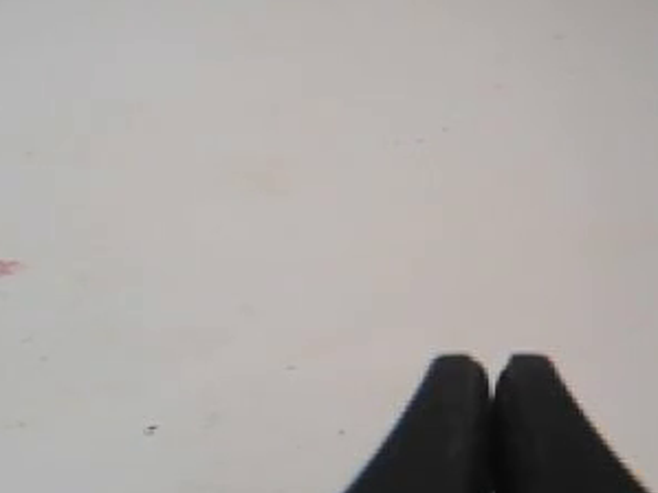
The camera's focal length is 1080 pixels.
depth check: the surface at (78, 311) beyond the surface at (331, 137)?
No.
depth check: the surface at (489, 106) beyond the surface at (181, 271)?
Yes.
depth check: the surface at (20, 42) beyond the surface at (656, 296)?
Yes.
